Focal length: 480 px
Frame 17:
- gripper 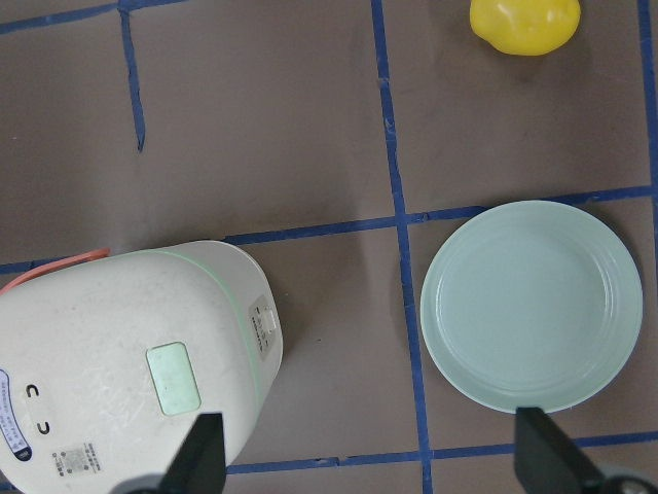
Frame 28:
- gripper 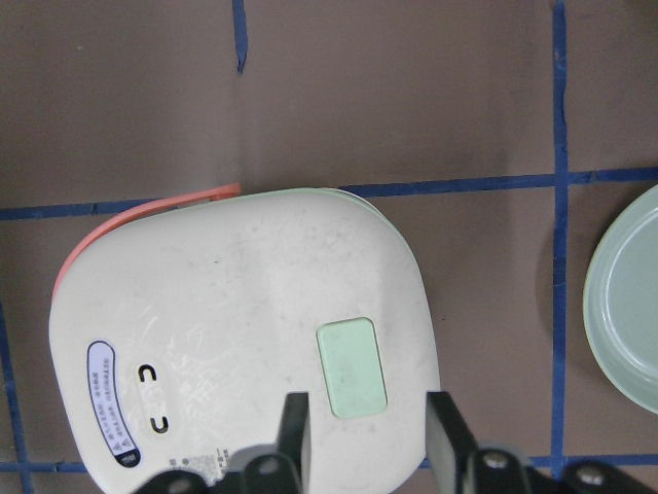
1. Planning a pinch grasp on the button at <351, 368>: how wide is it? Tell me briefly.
Somewhere near 0.026 m.
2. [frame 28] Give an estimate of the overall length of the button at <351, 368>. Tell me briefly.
Best guess, 0.046 m.
